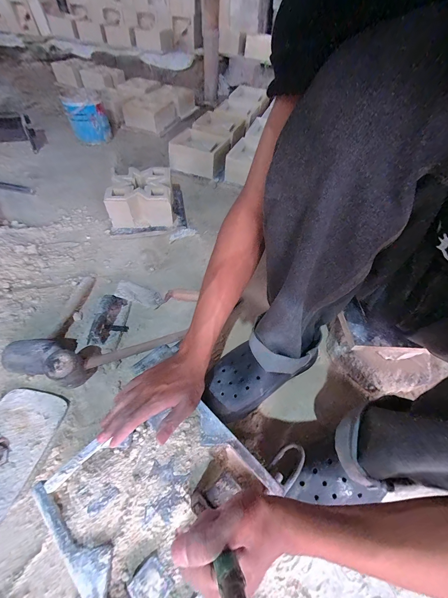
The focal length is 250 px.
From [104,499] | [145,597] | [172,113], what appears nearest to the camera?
[145,597]

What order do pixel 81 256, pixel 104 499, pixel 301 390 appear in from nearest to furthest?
pixel 104 499, pixel 301 390, pixel 81 256

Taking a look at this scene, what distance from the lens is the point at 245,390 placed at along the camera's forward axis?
0.461 m

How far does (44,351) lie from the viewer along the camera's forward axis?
488mm

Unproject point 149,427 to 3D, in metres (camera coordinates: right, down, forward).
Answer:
(-0.111, 0.191, 0.370)

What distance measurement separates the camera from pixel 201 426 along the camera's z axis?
36.9 cm

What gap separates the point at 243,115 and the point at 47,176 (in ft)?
3.436

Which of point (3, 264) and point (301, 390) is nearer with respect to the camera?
point (301, 390)

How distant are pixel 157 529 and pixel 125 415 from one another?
5.52 inches

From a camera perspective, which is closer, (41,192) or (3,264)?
(3,264)

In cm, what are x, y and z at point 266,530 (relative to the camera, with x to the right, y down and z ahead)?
(3.7, 20.1, 21.6)

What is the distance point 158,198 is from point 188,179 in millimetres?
311

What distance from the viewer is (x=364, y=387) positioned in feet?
1.726

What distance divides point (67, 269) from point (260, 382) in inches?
24.88

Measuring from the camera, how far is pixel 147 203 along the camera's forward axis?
78.6 centimetres

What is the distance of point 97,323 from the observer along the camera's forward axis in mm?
555

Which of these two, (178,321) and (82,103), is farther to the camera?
(82,103)

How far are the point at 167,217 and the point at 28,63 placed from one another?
1646 millimetres

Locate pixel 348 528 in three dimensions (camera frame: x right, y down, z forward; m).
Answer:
(0.111, 0.205, 0.222)

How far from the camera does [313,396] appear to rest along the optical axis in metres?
0.522

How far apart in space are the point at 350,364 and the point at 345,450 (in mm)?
242

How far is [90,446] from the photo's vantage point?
1.145 ft

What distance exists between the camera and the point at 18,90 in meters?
1.403
